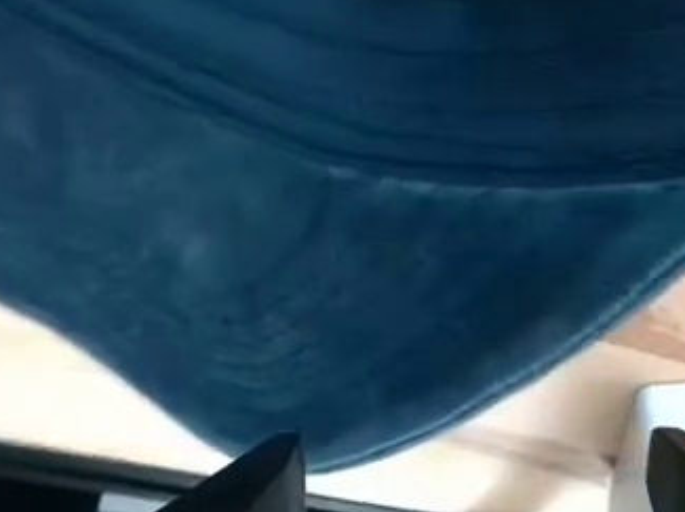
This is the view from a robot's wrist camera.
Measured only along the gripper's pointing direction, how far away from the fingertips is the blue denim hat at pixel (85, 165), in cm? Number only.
3.8
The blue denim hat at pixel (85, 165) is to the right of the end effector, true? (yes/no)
no
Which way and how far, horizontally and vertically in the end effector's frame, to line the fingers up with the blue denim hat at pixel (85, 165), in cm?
7.6 to the left and 4.4 up
